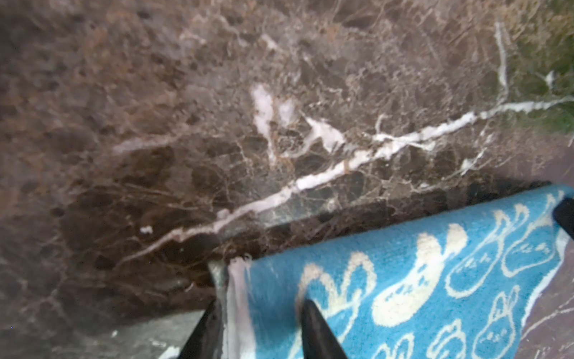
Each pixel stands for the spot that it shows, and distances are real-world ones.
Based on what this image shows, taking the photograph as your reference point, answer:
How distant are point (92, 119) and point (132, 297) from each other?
2.32 inches

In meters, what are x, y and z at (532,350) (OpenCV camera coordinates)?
(0.270, 0.177, 0.305)

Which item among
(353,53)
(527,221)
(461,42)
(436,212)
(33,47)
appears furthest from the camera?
(527,221)

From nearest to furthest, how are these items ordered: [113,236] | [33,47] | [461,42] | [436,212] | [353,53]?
[33,47]
[113,236]
[353,53]
[461,42]
[436,212]

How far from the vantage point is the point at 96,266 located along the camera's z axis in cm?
7.4

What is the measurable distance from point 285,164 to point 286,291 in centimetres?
4.5

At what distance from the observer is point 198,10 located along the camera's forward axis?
0.07 meters

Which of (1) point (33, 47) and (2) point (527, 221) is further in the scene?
(2) point (527, 221)

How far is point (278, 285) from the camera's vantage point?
0.299 ft

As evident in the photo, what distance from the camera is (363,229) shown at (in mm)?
126

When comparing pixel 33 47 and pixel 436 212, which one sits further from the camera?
pixel 436 212

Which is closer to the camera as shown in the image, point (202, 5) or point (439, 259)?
point (202, 5)

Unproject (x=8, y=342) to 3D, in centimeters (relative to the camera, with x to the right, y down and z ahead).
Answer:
(-8.9, 4.9, 6.8)

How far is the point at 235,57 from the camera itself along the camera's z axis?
0.08 metres

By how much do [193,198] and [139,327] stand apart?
2.05 inches

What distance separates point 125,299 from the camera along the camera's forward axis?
0.08 m

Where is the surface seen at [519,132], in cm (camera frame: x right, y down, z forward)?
(13.7, -2.6, 16.1)

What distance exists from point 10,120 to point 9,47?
1.7 cm

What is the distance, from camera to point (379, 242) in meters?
0.11

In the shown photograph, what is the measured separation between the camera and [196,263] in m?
0.09

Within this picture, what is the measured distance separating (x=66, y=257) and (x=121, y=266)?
1.6cm

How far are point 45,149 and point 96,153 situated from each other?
1.2 centimetres

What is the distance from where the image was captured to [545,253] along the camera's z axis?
0.711 feet
